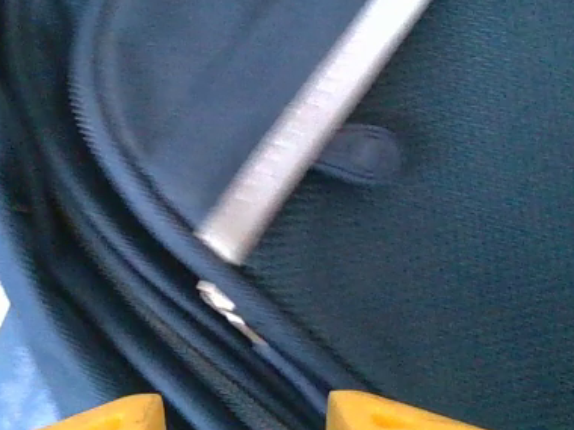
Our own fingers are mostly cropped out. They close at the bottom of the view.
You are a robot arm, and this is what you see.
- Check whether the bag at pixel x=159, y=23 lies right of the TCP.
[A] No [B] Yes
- [A]
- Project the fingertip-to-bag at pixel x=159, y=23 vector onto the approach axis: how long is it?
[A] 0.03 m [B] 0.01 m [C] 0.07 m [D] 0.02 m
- [C]
